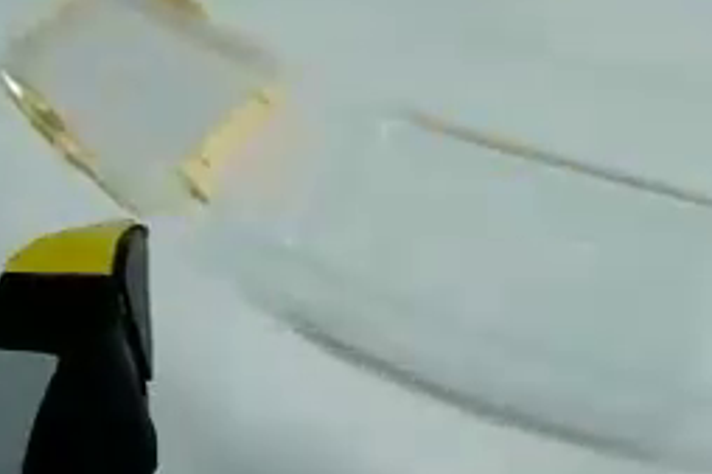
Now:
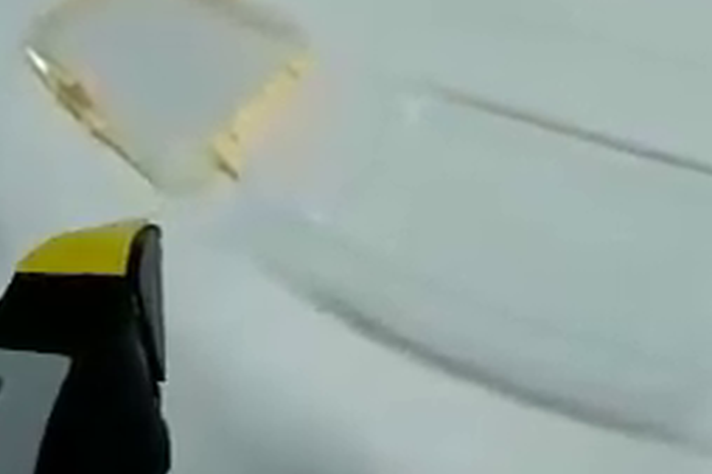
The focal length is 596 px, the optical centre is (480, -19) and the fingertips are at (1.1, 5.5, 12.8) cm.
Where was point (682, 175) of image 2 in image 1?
[651, 197]
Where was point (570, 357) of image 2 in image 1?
[545, 377]
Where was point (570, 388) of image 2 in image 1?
[546, 407]
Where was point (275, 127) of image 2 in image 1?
[246, 152]
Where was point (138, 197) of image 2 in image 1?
[116, 213]
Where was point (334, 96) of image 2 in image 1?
[304, 122]
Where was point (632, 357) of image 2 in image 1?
[607, 376]
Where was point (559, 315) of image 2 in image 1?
[532, 336]
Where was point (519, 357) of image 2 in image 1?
[494, 377]
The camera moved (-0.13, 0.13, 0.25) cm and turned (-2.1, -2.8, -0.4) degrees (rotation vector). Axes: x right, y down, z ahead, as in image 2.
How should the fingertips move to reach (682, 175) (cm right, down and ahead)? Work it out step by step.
Same point in image 1: (651, 197)
Lens distortion: too large to triangulate
Depth: about 21.8 cm
Right of the camera: about 8.0 cm
Down from the camera: about 7.7 cm
From the fingertips = (right, down, depth) - fingertips = (8.0, 7.7, 21.8) - (1.1, 5.5, 12.8) = (6.9, 2.2, 9.0) cm
Would closing now pinch that exact spot? no
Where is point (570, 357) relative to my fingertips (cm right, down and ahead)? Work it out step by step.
Same point in image 1: (545, 377)
Lens distortion: too large to triangulate
Depth: about 16.2 cm
Right of the camera: about 2.9 cm
Down from the camera: about 12.1 cm
From the fingertips = (right, down, depth) - fingertips = (2.9, 12.1, 16.2) - (1.1, 5.5, 12.8) = (1.8, 6.6, 3.4) cm
Would closing now pinch that exact spot? no
